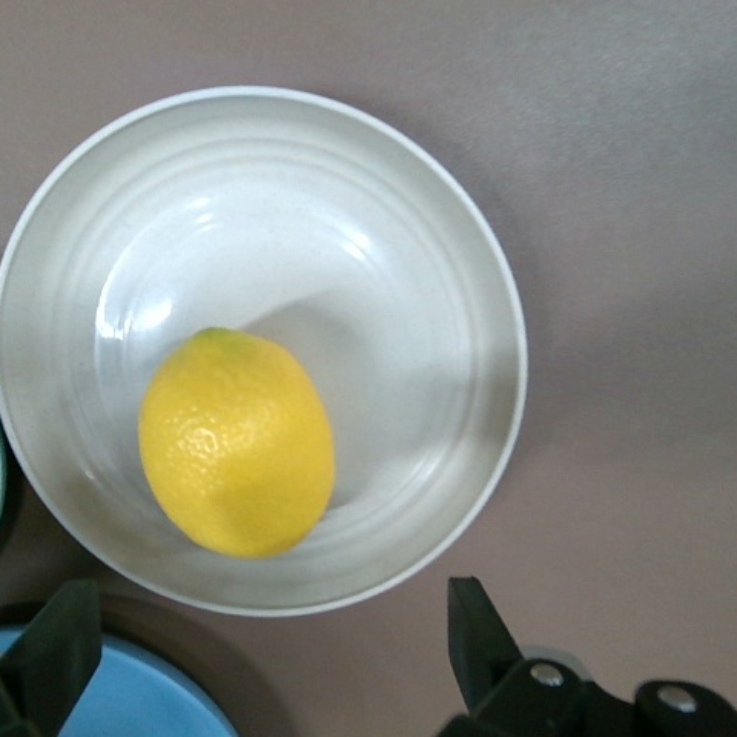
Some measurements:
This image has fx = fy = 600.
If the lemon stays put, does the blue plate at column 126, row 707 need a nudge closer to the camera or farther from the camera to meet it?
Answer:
closer
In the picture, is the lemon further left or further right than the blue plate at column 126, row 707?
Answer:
right
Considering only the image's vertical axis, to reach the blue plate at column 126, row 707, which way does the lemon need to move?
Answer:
down
